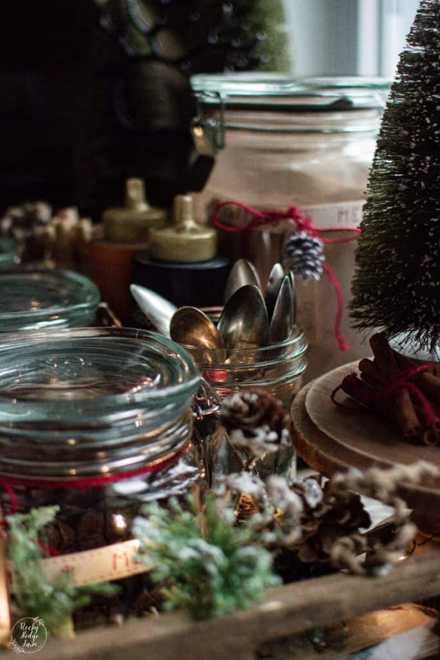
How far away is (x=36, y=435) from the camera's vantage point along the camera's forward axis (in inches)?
15.9

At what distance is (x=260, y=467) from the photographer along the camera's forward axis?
1.94 ft

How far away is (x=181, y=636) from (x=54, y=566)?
0.09 m

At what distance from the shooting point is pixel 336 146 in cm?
72

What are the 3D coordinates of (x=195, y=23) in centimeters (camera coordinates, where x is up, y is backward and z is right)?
(41, -100, -3)

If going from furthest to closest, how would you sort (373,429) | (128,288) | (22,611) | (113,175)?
(113,175) → (128,288) → (373,429) → (22,611)

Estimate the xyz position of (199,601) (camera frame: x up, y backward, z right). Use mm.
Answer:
(-134, -364, -10)

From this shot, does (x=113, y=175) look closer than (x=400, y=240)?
No

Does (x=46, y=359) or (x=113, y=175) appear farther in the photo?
(x=113, y=175)

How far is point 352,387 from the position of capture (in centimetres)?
49

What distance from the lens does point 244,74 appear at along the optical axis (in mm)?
939

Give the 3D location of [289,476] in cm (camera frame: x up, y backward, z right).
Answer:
(-12, -61, 6)

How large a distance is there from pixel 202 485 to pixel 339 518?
0.10 m

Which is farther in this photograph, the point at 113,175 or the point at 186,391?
the point at 113,175

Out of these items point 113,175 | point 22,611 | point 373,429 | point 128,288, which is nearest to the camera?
point 22,611

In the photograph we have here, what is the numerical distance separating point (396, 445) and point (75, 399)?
0.19m

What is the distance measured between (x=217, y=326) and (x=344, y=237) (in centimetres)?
18

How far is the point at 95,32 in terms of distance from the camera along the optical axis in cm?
108

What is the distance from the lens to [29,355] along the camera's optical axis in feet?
1.68

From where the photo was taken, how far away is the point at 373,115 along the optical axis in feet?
2.38

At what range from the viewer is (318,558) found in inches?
17.2

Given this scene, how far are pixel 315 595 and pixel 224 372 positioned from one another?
0.19m

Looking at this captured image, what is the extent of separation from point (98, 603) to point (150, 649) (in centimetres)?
9
